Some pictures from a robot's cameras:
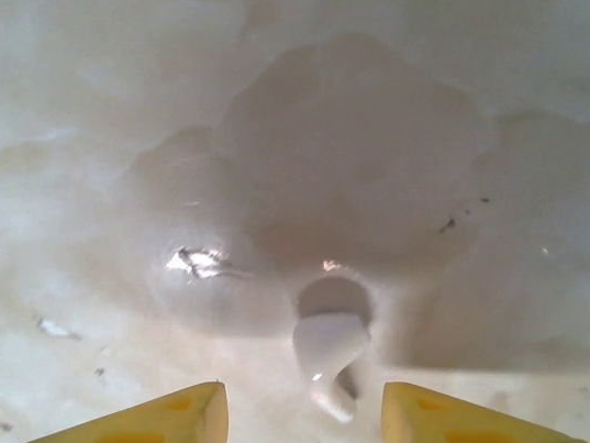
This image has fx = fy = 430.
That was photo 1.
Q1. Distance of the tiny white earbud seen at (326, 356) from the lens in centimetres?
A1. The tiny white earbud seen at (326, 356) has a depth from the camera of 9.6 cm.

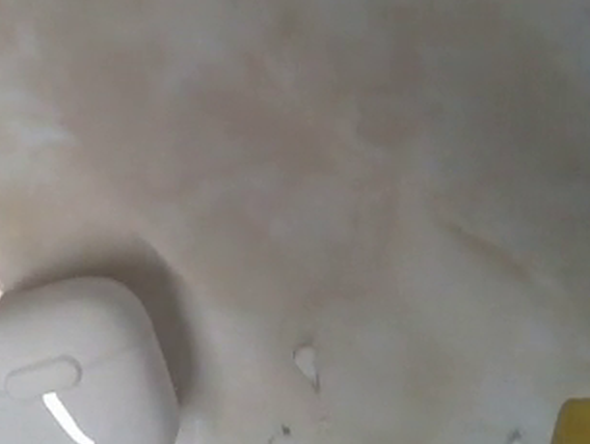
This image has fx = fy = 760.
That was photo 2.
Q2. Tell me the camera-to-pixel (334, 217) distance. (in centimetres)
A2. The distance between the lens and pixel (334, 217) is 17.3 cm.

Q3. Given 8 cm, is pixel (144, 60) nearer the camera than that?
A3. Nope.

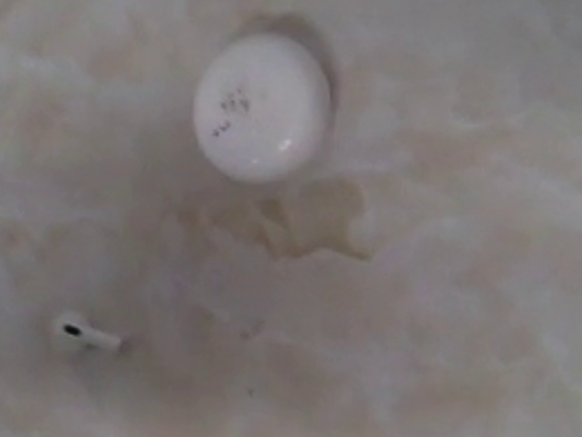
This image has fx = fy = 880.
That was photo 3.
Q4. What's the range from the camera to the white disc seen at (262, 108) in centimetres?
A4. Looking through the camera, the white disc seen at (262, 108) is about 28.7 cm away.

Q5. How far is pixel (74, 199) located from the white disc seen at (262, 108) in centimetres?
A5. Pixel (74, 199) and the white disc seen at (262, 108) are 10.8 cm apart.

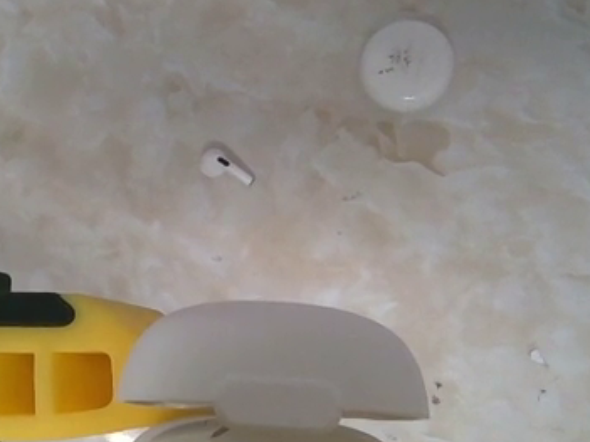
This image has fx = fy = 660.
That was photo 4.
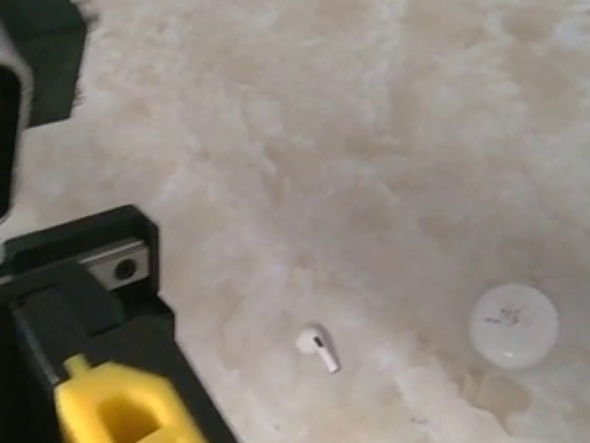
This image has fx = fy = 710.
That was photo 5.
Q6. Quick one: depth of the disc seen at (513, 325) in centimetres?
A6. The distance between the lens and the disc seen at (513, 325) is 39.0 cm.

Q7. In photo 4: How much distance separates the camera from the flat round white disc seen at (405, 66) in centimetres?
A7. Along the camera's viewing axis, the flat round white disc seen at (405, 66) is 35.5 cm out.

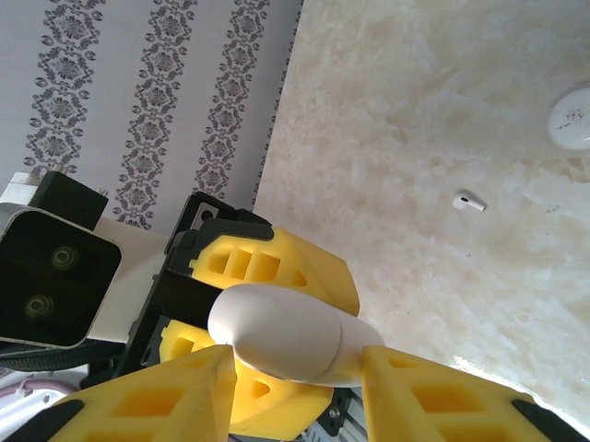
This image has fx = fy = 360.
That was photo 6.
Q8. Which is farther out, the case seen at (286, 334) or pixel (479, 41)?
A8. Of the two, the case seen at (286, 334) and pixel (479, 41), the farther is pixel (479, 41).

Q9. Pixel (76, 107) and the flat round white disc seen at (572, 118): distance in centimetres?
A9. The straight-line distance between pixel (76, 107) and the flat round white disc seen at (572, 118) is 64.1 cm.

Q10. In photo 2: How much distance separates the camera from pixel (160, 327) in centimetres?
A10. Looking through the camera, pixel (160, 327) is about 17.6 cm away.

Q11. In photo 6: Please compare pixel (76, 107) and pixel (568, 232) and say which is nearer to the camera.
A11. From the camera's viewpoint, the closer of pixel (76, 107) and pixel (568, 232) is pixel (568, 232).

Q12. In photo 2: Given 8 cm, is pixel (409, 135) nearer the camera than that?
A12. Nope.

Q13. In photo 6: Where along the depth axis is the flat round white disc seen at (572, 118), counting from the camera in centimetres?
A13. The flat round white disc seen at (572, 118) is at a depth of 28.9 cm.

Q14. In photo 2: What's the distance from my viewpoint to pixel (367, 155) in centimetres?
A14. Seen from the camera, pixel (367, 155) lies at a depth of 17.0 cm.

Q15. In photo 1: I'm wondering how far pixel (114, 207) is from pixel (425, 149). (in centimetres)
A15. A straight line from pixel (425, 149) to pixel (114, 207) would be 6.6 cm long.

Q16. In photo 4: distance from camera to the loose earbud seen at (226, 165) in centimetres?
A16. Along the camera's viewing axis, the loose earbud seen at (226, 165) is 38.2 cm out.

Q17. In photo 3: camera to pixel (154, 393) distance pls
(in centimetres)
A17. From the lens, pixel (154, 393) is about 32.6 cm away.

